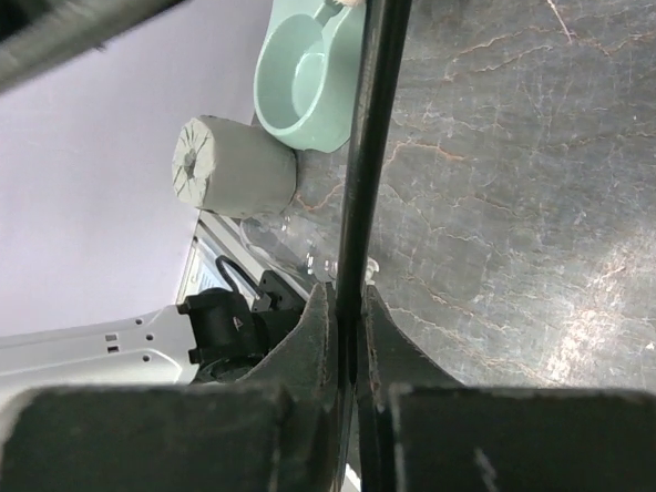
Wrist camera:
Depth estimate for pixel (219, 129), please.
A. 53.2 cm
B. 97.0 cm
A

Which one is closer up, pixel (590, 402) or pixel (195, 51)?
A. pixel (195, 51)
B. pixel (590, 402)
B

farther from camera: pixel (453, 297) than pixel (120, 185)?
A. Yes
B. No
B

